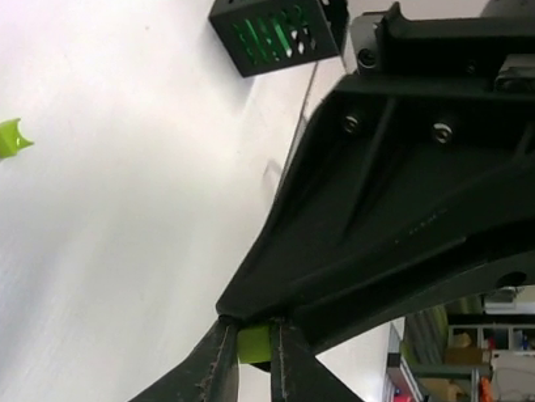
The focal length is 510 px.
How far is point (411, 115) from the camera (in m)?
0.14
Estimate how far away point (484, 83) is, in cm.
13.7
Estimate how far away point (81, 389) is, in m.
0.32
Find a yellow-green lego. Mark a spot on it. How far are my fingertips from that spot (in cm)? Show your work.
Where the fingertips would meet: pixel (255, 327), depth: about 14.9 cm
Yellow-green lego: pixel (254, 342), depth: about 14.0 cm
Forward = object depth - fingertip depth = 14.0 - 14.9 = -0.9 cm
Right of the fingertips: about 0.0 cm
Down from the fingertips: about 0.3 cm
Straight-line distance = sqrt(forward^2 + right^2 + down^2) = sqrt((-0.9)^2 + 0.0^2 + 0.3^2) = 0.9 cm
